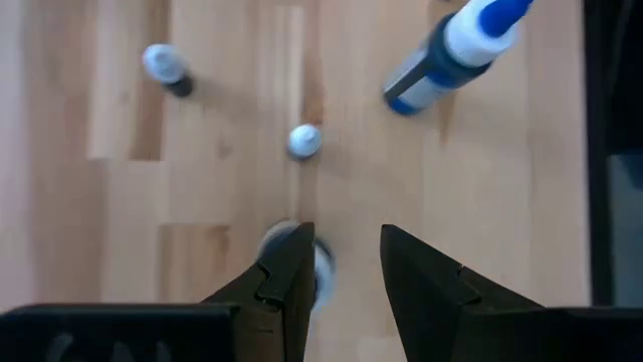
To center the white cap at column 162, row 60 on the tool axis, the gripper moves 9.7 cm left and 5.8 cm up.
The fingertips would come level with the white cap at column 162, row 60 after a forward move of 8.7 cm.
